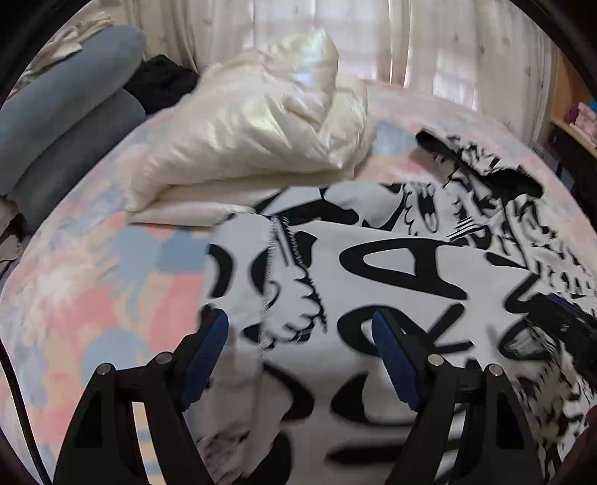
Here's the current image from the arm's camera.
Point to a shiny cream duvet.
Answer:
[258, 123]
